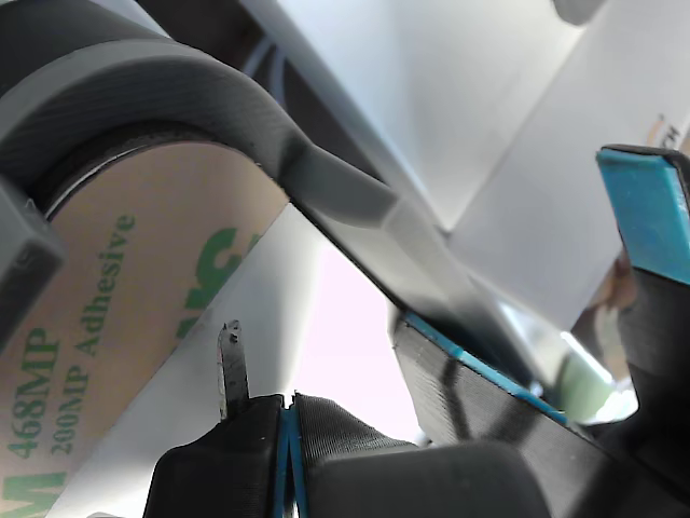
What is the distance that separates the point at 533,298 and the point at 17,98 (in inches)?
10.45

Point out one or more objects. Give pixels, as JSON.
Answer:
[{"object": "film", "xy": [120, 314]}]

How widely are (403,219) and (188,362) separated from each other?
0.042 metres

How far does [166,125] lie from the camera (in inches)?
3.91

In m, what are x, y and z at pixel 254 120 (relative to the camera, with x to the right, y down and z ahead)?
(-0.016, -0.024, 0.112)

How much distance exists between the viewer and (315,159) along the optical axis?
0.396ft

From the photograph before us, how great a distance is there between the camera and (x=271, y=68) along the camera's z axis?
0.243 metres

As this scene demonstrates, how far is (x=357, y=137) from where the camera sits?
288 mm

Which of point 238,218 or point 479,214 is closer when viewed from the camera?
point 238,218

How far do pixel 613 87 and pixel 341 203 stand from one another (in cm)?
26.2

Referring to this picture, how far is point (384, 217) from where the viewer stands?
11.1 centimetres

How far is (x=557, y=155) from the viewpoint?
0.335 meters

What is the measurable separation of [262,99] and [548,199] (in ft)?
0.798

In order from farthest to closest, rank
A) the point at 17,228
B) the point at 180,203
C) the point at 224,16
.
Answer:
the point at 224,16 → the point at 180,203 → the point at 17,228

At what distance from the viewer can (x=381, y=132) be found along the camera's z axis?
0.285 meters

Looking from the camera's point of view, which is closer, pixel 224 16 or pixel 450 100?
pixel 224 16

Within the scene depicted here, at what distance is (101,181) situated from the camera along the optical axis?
0.090m

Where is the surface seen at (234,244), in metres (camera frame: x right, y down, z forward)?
(-0.019, -0.005, 0.114)
